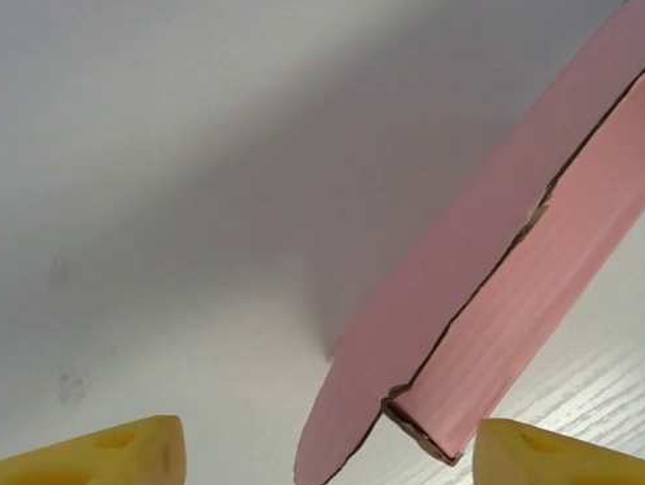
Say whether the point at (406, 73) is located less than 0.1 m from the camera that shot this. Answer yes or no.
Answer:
no
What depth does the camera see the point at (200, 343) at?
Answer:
0.233 m
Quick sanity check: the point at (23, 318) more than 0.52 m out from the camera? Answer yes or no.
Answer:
no
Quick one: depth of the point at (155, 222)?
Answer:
0.240 m
